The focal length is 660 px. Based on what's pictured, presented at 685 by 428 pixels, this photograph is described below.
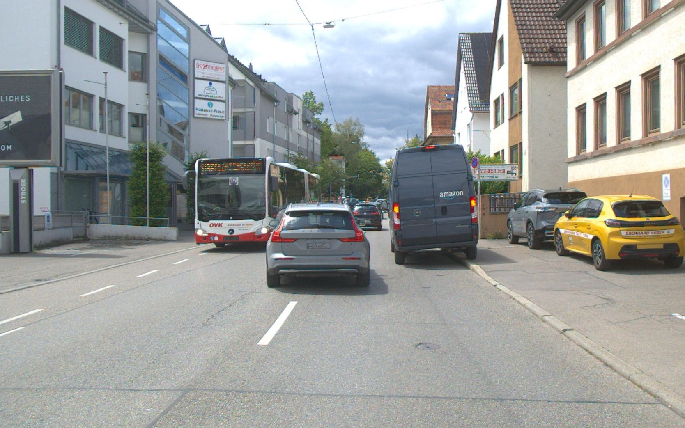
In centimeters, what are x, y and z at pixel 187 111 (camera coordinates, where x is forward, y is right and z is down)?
(4269, -995, -624)

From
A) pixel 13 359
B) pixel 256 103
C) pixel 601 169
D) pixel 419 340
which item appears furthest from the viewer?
pixel 256 103

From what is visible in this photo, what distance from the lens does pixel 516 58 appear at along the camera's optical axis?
31557 millimetres

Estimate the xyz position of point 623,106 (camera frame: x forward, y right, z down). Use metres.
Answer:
(18.56, 7.97, -2.91)

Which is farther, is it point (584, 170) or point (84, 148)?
point (84, 148)

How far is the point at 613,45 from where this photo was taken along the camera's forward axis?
61.8ft

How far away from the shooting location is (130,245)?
24.0m

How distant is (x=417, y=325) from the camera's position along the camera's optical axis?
836 cm

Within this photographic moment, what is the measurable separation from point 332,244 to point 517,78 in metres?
23.2

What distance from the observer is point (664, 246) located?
42.5 feet

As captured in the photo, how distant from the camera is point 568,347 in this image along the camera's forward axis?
278 inches

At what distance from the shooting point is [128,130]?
34.2 meters

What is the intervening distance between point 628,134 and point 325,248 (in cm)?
1157

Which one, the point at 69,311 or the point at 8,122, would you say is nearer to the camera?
the point at 69,311

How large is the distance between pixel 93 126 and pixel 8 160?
10700 millimetres

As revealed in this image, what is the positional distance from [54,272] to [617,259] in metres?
12.5

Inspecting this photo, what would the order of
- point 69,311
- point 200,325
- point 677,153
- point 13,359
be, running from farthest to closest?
point 677,153, point 69,311, point 200,325, point 13,359

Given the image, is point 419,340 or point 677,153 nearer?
point 419,340

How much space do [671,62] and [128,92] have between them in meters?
26.6

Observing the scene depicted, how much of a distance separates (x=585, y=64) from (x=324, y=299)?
14798 mm

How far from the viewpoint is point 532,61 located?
93.7 ft

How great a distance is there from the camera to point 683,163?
14827 mm

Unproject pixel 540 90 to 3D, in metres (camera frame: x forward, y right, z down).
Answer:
(29.03, 8.76, -5.21)
